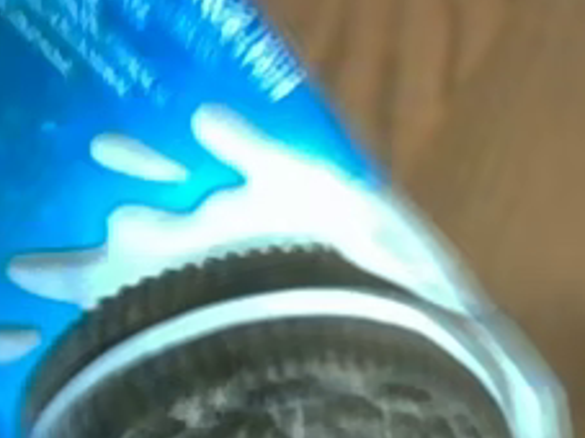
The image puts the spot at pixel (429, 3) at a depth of 0.306 m.
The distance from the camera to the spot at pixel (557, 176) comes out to 0.285 m.
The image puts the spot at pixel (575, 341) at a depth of 0.257 m.
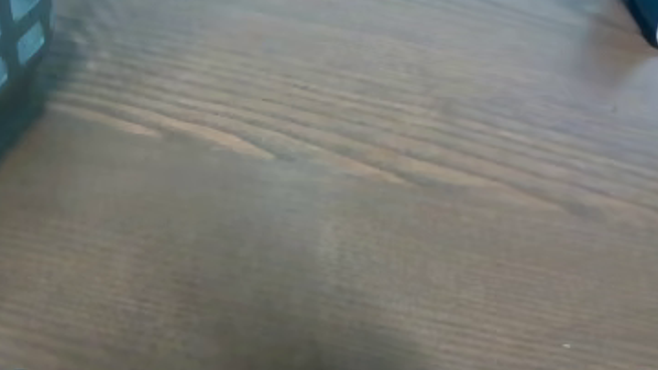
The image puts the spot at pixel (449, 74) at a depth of 0.395 m.
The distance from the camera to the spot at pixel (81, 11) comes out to 0.385 m.
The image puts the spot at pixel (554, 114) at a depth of 0.380 m.
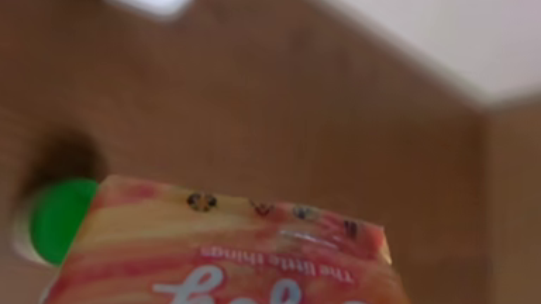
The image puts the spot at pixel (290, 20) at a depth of 0.612 m.
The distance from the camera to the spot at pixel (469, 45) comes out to 0.752 m.
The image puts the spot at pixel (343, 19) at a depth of 0.684 m.
